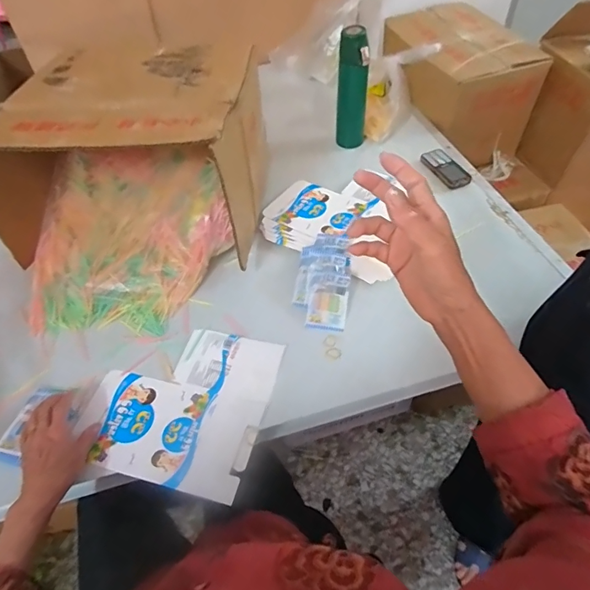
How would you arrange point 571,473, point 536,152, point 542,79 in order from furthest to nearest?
point 536,152
point 542,79
point 571,473

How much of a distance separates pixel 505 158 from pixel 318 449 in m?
0.947

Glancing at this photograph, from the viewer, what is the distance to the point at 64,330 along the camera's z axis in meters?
0.718

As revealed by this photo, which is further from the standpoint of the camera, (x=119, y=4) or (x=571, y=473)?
(x=119, y=4)

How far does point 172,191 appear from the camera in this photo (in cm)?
79.7

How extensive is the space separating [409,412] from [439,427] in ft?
0.305

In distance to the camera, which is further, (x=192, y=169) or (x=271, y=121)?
(x=271, y=121)

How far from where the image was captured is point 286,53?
1.254 metres

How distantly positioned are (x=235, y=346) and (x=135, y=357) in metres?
0.162

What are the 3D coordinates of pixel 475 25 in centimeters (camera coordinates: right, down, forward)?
(45.6, -68.2, 108.5)

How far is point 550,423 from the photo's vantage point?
0.343m

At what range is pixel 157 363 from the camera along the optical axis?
2.219 feet

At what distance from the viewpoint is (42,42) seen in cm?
110.9

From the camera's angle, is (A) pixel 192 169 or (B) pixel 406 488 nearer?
(A) pixel 192 169

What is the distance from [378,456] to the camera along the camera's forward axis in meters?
1.214

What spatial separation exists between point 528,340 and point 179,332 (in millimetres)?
543

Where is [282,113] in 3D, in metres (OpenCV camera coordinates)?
(-0.033, -0.489, 1.158)

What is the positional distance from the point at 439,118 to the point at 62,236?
2.888 feet

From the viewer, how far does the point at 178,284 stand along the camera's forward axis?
74.4 cm

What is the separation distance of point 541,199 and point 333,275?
2.542 feet

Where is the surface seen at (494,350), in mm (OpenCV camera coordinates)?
(169, 47, 363)

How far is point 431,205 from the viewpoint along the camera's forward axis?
0.380 metres

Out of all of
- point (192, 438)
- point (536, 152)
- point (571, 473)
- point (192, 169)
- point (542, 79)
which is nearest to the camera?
point (571, 473)
